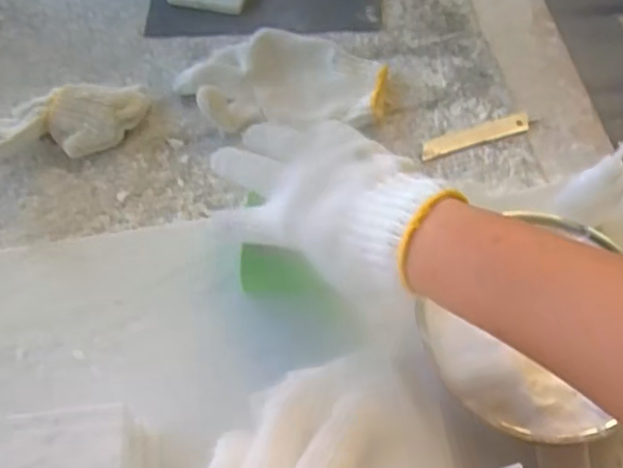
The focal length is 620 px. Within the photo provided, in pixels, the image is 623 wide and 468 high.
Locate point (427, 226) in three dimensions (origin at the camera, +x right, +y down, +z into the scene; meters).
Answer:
(0.058, -0.004, 0.306)

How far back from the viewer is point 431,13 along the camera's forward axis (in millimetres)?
591

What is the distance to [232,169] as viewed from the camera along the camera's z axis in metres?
0.414

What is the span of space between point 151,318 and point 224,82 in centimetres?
21.8

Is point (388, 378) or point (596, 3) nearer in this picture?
point (388, 378)

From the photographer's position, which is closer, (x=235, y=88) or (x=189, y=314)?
(x=189, y=314)

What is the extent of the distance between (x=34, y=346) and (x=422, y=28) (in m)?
0.430

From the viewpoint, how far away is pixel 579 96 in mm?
538

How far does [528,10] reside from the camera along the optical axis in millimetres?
590

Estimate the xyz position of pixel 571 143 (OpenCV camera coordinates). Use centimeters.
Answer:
(21.8, -7.6, 51.9)

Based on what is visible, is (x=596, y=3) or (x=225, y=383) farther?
(x=596, y=3)

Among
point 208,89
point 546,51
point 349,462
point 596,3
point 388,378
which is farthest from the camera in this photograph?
point 596,3

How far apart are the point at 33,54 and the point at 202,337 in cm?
34.8

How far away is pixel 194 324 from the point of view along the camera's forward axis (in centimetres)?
45.4

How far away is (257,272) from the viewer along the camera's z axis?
43.8 centimetres

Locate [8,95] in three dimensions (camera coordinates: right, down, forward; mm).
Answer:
(-280, -128, 573)

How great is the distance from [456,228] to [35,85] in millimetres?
454

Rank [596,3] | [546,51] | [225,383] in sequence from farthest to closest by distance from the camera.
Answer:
[596,3] > [546,51] > [225,383]

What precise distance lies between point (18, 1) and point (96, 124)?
0.730ft

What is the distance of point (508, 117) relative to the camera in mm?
526

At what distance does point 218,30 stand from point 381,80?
17.0 centimetres

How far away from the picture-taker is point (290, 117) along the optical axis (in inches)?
20.78

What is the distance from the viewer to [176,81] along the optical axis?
1.830 ft
